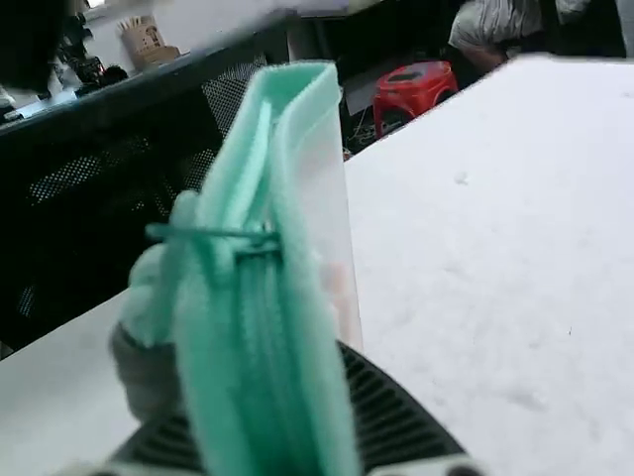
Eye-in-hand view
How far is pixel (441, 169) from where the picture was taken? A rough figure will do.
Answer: 18 inches
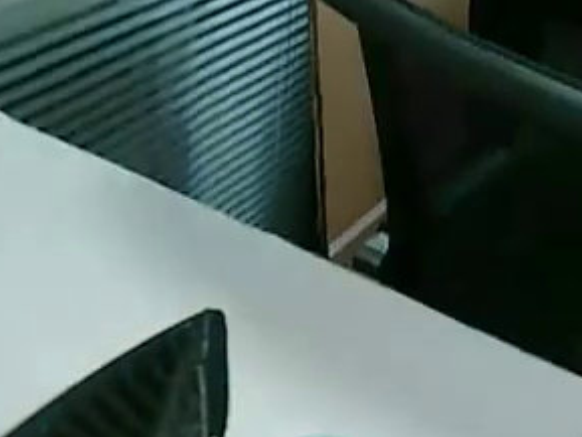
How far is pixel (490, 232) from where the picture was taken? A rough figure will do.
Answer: 25 inches
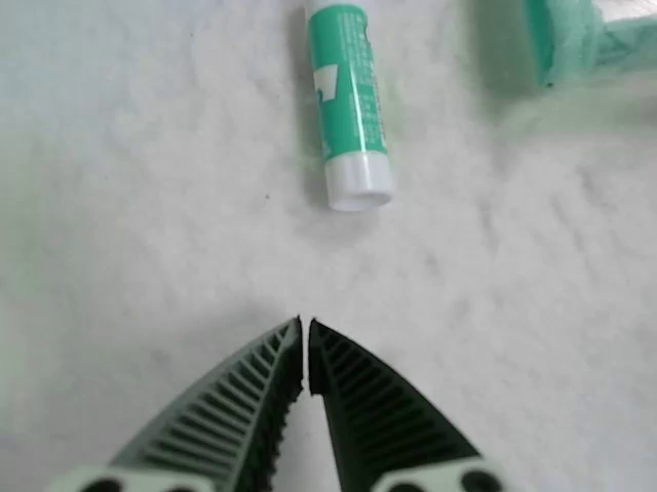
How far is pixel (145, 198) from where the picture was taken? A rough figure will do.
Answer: 7 inches
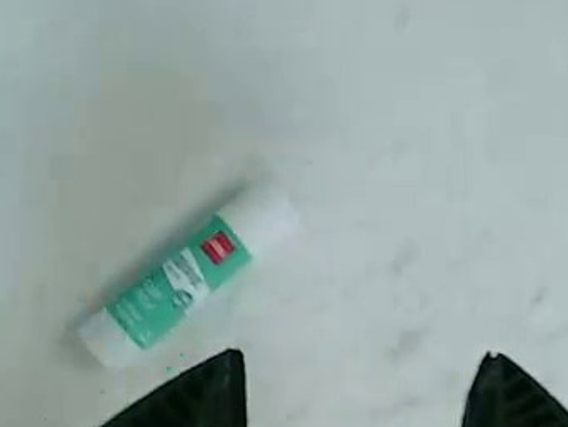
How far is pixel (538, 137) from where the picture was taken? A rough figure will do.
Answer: 11 inches
